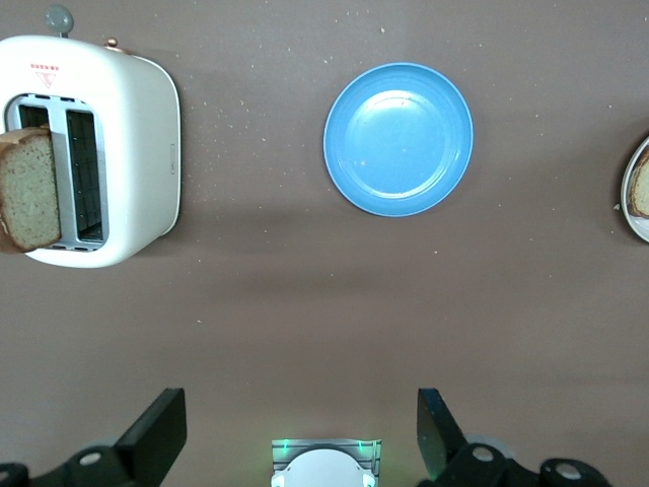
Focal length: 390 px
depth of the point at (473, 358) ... 65.7cm
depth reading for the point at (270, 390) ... 65.8cm
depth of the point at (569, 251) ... 60.4cm
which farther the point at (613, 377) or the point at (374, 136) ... the point at (613, 377)
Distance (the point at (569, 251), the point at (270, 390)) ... 52.8cm
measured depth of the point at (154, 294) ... 59.3cm
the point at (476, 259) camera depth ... 60.0cm
